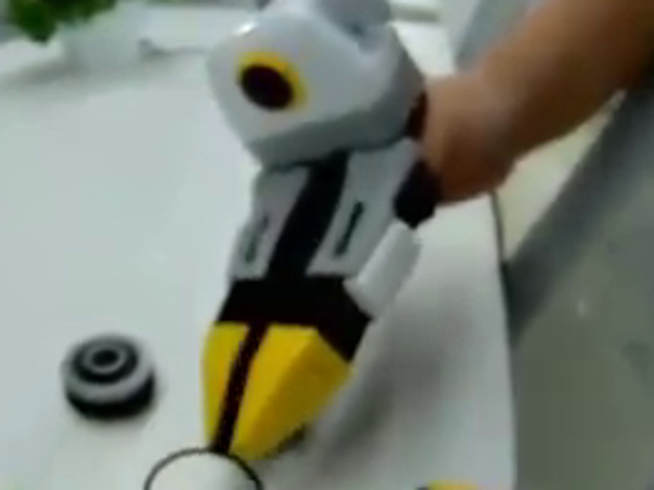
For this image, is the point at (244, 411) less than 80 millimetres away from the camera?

Nope.

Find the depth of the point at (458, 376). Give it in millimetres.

Approx. 263 millimetres.

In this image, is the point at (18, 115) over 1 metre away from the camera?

Nope.

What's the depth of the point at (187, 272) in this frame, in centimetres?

Approx. 31.5 centimetres.

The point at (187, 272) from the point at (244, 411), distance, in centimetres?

Approx. 16.5 centimetres.

